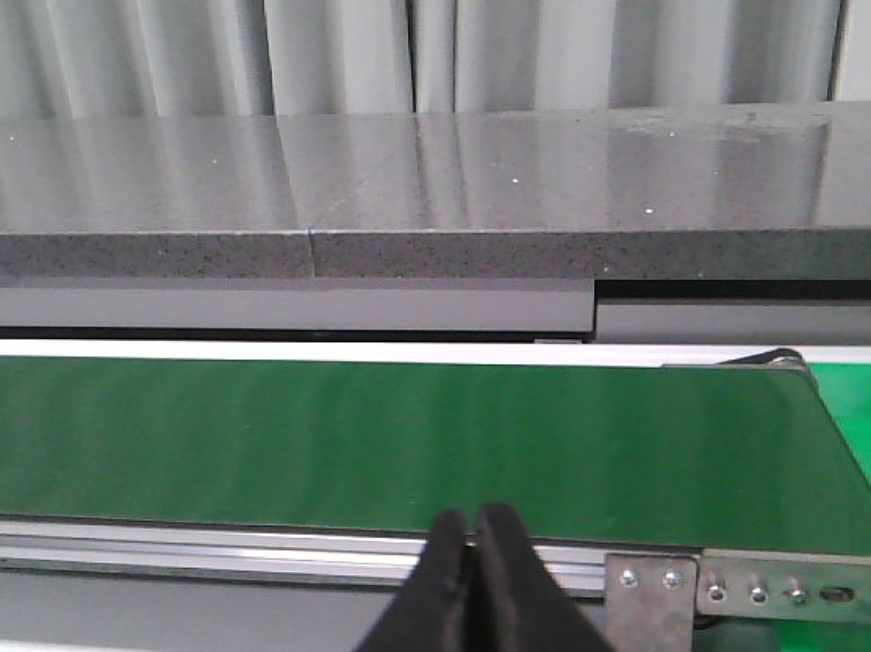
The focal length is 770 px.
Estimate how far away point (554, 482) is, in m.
0.329
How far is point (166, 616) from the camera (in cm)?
36.5
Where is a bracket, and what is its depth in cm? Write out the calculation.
Position in the image: (648, 587)
Opposite edges: (605, 624), (691, 624)
Apparent size = 691 − 605 = 86 px
Actual size ≈ 3.2 cm
Distance from the camera = focal length × actual size / apparent size = 770 × 3.2 / 86 = 28.7 cm
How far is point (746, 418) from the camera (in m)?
0.369
